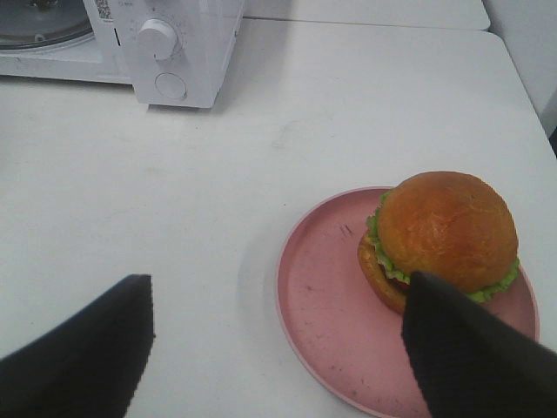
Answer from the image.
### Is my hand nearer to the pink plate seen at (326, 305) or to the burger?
burger

